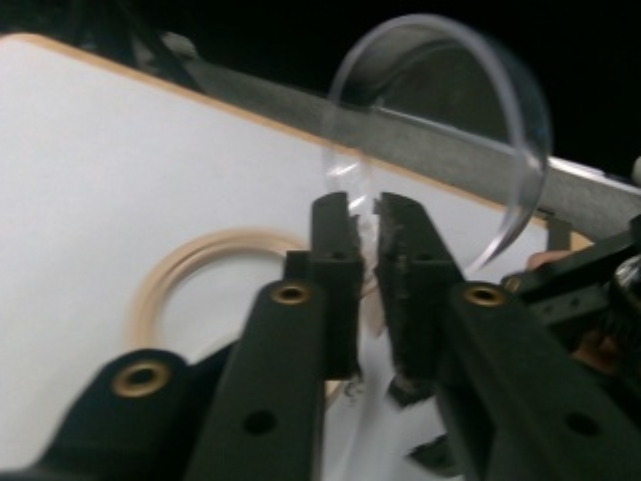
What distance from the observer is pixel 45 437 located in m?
0.21

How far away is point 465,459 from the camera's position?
69 mm

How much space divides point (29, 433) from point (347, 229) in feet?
0.67

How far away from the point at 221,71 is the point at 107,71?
46.48 inches

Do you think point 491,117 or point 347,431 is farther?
point 347,431

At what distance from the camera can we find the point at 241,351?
2.49 inches

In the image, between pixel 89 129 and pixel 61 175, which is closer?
pixel 61 175

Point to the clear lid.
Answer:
(471, 129)

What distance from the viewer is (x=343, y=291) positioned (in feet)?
0.28

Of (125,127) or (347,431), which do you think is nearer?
(347,431)

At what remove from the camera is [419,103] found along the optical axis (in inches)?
5.66

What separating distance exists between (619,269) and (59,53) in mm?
474

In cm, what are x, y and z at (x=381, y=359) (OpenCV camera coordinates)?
(3.5, 6.8, 24.9)

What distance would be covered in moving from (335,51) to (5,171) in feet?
3.61

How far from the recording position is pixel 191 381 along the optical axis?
0.06m

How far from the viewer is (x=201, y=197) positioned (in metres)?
0.31

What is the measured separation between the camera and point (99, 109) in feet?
1.19

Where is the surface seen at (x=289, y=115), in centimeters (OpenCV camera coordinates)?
(-9.7, -39.8, 138.5)
